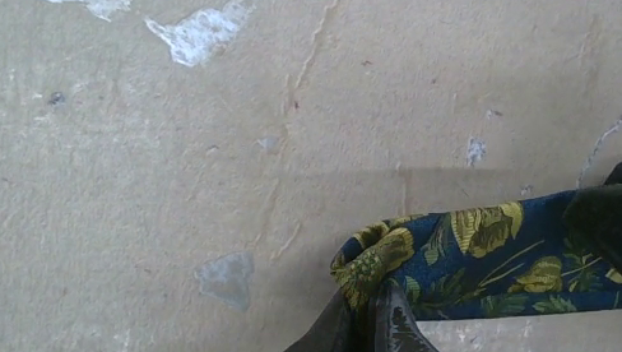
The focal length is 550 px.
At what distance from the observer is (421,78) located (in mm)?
165

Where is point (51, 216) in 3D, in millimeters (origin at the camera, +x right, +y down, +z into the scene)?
(-68, 11, 159)

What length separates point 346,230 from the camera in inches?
6.59

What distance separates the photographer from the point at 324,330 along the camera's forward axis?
0.11m

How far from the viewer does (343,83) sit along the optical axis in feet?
0.54

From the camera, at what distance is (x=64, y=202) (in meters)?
0.16

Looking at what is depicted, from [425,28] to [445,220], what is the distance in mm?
58

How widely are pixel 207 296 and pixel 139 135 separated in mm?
49

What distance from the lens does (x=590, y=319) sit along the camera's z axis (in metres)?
0.18

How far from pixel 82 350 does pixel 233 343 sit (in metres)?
0.04

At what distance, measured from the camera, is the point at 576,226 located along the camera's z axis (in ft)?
0.47

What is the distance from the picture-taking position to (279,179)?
0.16 m

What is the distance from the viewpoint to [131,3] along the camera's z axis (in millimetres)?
156

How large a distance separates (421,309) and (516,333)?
0.151 ft

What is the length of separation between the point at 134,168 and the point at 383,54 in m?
0.08

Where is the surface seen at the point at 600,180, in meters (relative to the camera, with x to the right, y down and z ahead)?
(0.099, 0.001, 0.174)

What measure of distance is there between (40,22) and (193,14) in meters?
0.04

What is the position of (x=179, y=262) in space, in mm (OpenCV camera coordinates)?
(-37, 25, 163)
